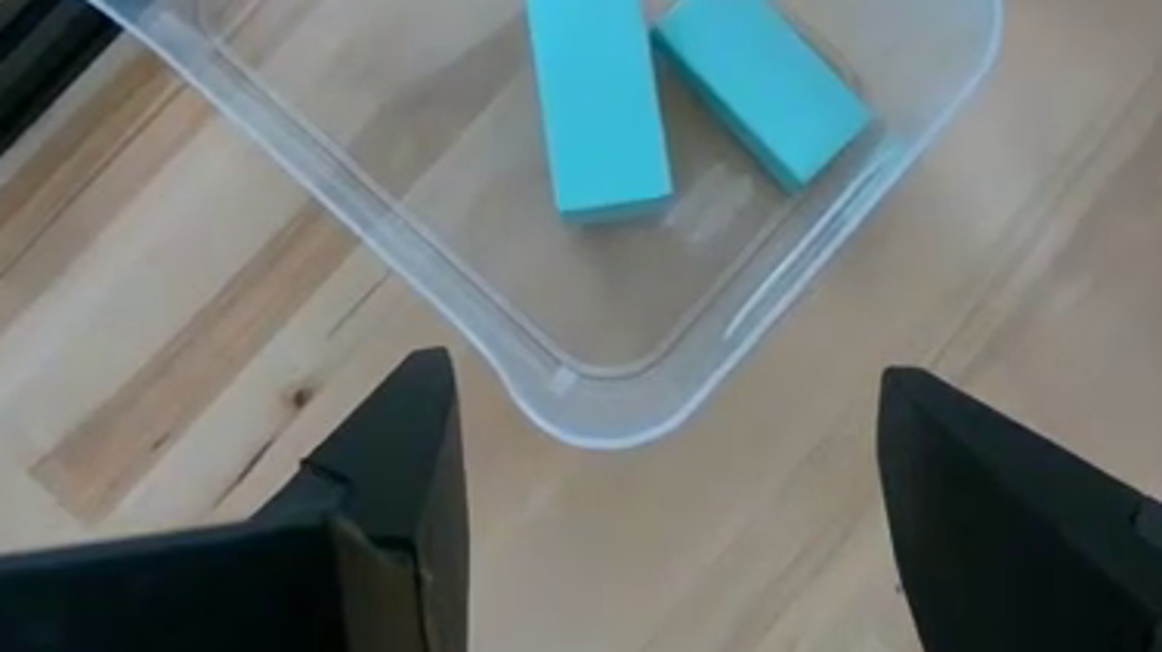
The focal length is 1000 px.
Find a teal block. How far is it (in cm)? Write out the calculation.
Position in the image: (764, 78)
Edge pixels: (719, 113), (802, 38)
Size in pixels = √((802 − 719)² + (113 − 38)²) = 112 px
True size ≈ 3.1 cm
Distance = focal length × true size / size in pixels = 1000 × 3.1 / 112 = 27.7 cm
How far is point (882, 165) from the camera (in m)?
0.291
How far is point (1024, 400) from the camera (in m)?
0.286
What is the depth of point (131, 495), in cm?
27.5
